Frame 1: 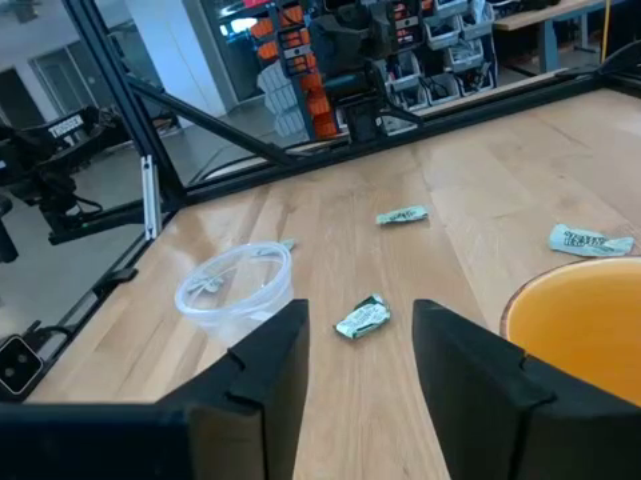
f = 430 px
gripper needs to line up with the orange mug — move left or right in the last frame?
right
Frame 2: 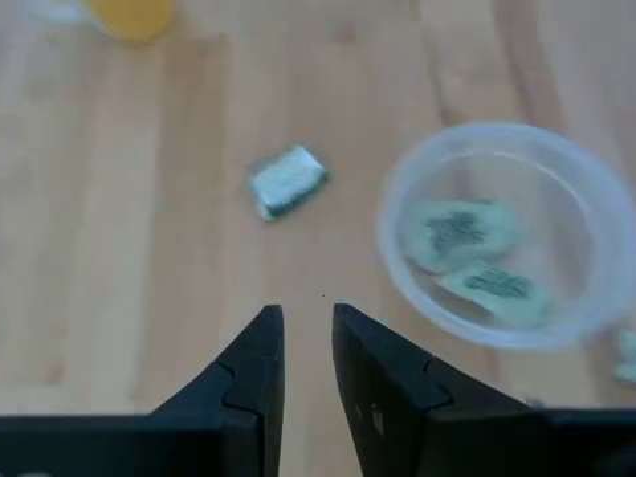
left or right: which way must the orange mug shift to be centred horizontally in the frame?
right
